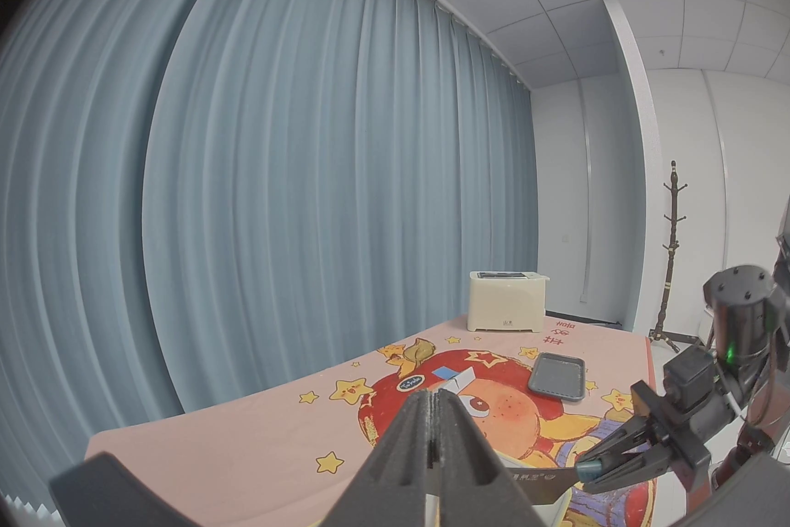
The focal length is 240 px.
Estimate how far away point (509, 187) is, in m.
2.114
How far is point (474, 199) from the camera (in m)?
1.685
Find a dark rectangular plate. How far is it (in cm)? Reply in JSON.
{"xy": [555, 375], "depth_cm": 42.6}
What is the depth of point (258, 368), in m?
0.790
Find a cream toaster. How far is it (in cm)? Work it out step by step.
Position in the image: (506, 299)
Endpoints: (468, 301), (545, 302)
Apparent size = √((545 - 468)² + (302 - 301)²) = 77 px
True size ≈ 22.1 cm
Depth = focal length · true size / apparent size = 240 · 22.1 / 77 = 68.9 cm
